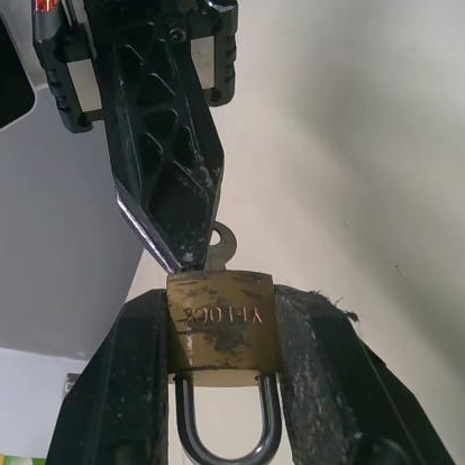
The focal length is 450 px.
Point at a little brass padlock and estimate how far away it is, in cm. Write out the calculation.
Pixel: (225, 344)
Edges: (172, 329), (277, 327)
Size in the image = √((277 - 172)² + (329 - 327)²) = 105 px
Actual size ≈ 2.1 cm
Depth = focal length × actual size / size in the image = 450 × 2.1 / 105 = 9.0 cm
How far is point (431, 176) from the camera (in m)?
0.166
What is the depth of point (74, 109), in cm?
14.6
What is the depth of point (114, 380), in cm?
6.8
